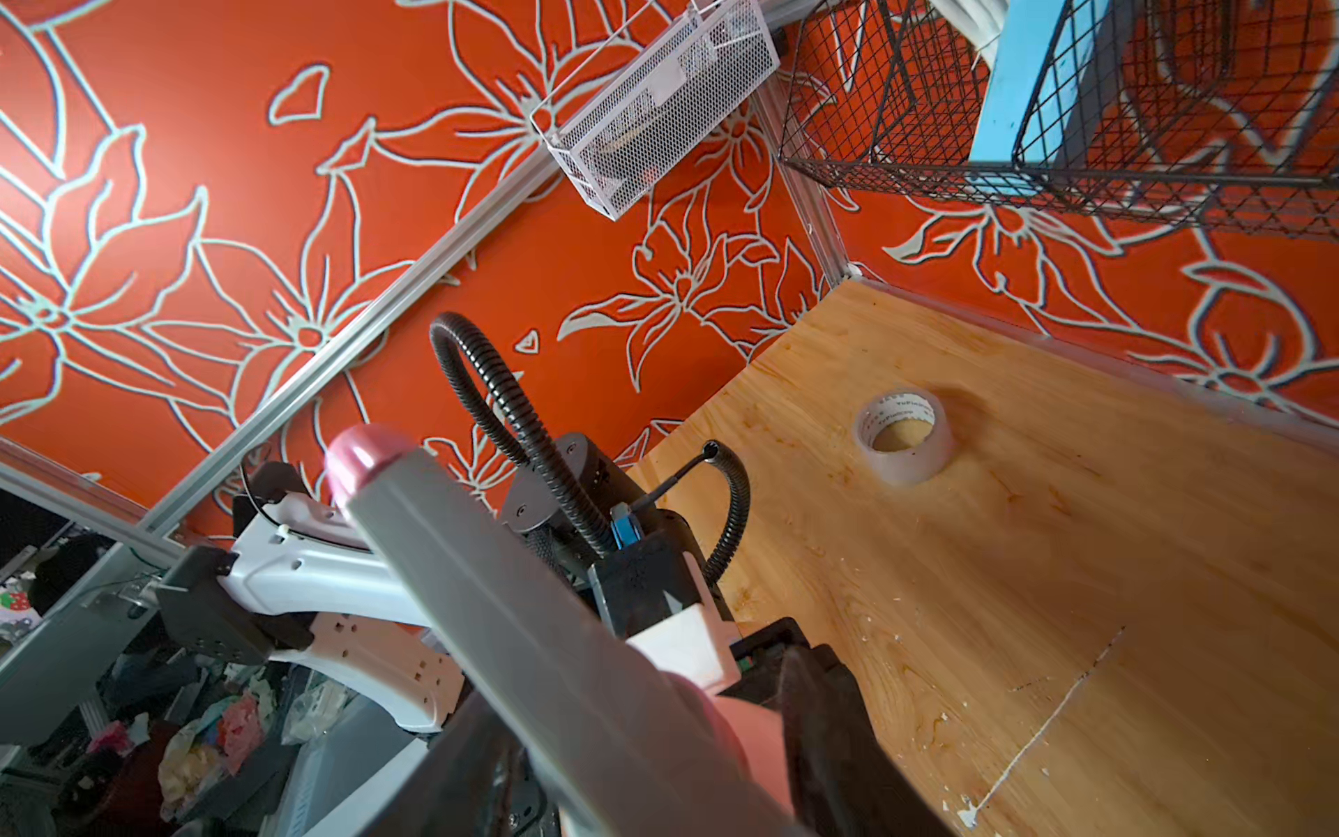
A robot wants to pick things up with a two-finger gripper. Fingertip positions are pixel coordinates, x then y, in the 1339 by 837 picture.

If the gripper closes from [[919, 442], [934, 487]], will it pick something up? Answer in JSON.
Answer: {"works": true}

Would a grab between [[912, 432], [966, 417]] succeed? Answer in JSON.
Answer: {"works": true}

